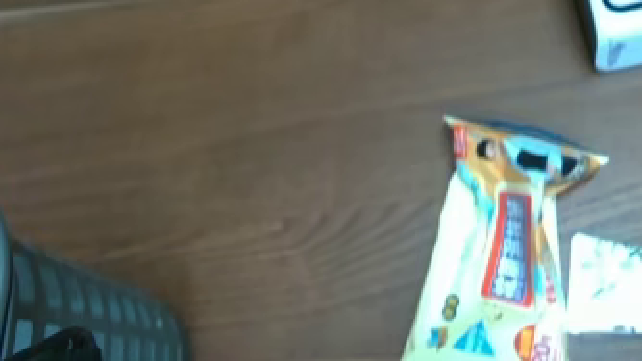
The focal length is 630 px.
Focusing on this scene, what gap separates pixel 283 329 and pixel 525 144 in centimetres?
25.5

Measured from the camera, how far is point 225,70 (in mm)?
636

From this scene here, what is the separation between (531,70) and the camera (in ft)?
1.788

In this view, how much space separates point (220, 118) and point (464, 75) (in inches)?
9.36

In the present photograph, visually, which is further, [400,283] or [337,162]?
[337,162]

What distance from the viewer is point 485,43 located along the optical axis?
1.853 feet

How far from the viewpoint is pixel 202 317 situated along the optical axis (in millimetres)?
570

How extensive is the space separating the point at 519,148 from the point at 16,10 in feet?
2.004

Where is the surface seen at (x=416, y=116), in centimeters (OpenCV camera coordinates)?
(8.8, -5.9, 56.5)

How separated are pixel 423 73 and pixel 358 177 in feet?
0.379

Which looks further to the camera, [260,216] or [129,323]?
[260,216]

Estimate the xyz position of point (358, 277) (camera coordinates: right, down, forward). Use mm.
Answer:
(34, 82, 540)

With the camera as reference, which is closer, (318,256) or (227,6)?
(318,256)

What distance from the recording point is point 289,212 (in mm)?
575

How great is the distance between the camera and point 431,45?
58.0cm

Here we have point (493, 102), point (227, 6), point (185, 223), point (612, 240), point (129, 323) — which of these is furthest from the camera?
point (227, 6)

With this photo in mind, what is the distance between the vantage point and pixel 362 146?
572 mm

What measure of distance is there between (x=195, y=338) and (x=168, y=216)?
0.116 metres

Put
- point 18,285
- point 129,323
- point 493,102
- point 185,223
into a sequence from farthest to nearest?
point 185,223 > point 493,102 > point 129,323 > point 18,285

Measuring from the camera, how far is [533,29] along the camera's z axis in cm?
55.4

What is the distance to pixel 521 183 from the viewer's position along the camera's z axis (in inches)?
18.77

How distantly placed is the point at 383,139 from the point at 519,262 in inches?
6.75

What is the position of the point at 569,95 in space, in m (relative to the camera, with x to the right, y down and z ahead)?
(0.221, -0.076, 0.527)
